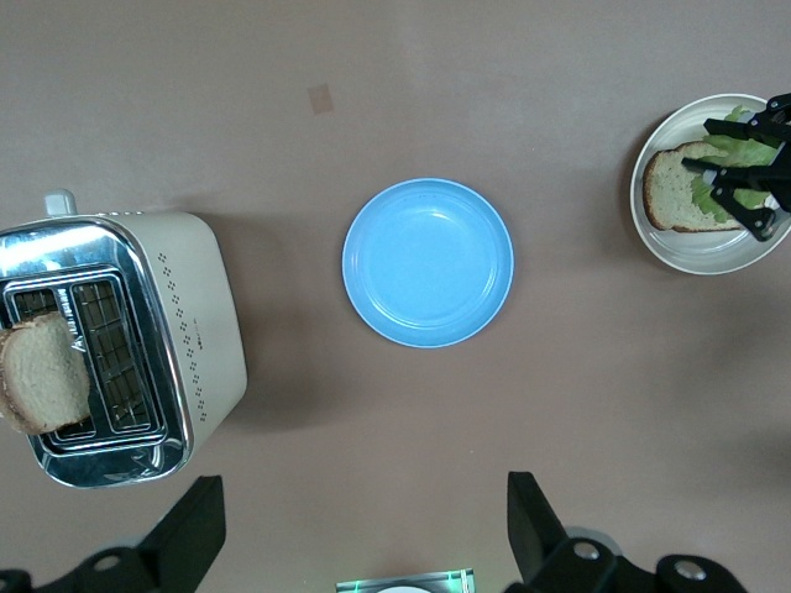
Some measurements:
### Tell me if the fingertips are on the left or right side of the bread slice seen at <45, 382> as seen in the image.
right

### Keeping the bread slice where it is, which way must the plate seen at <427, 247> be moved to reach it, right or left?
left

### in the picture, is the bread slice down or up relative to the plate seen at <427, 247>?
down

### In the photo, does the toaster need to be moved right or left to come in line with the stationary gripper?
right

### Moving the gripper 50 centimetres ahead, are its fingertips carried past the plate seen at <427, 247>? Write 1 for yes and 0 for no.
1

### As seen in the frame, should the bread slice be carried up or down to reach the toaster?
up

